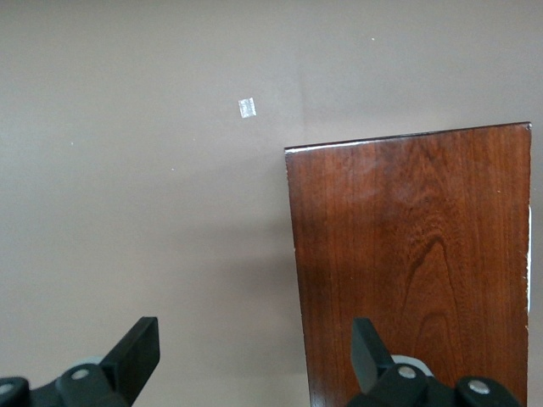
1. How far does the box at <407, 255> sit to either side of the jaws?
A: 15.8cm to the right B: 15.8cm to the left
A
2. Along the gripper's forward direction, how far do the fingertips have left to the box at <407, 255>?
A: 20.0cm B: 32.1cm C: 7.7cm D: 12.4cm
A
